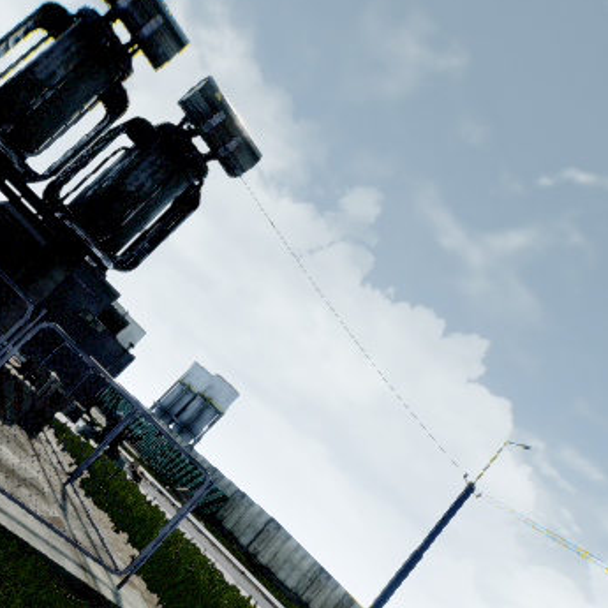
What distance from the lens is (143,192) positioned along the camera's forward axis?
10869 mm

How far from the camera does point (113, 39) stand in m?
10.1

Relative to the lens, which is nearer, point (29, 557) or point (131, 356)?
point (29, 557)

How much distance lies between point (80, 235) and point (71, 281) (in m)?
27.0

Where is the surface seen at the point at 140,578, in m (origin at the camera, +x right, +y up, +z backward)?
(-3.02, -5.02, -9.56)

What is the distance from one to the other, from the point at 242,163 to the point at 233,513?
35.0 m

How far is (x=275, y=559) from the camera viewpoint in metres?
39.5

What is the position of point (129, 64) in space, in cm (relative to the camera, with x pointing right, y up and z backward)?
(-331, 440, -1046)

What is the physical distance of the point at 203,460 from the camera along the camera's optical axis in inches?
1861

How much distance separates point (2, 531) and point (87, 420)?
81.9 feet

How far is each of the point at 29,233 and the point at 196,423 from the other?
38143 mm

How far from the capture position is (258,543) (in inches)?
1509

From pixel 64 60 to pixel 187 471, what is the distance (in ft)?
113

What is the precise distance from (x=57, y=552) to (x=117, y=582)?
153 centimetres

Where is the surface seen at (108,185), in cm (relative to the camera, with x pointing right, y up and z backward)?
(-372, 219, -1032)

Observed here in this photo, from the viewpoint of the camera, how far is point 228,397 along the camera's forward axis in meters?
67.1

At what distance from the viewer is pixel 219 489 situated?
41.5 m

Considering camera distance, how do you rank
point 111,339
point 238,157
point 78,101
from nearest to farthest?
point 78,101
point 238,157
point 111,339

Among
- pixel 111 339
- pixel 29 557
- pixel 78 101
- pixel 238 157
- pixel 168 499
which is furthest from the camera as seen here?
pixel 111 339

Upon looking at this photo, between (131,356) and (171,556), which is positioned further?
(131,356)

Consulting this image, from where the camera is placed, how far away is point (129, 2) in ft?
31.3

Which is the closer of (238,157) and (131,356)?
(238,157)

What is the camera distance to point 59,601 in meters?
5.72
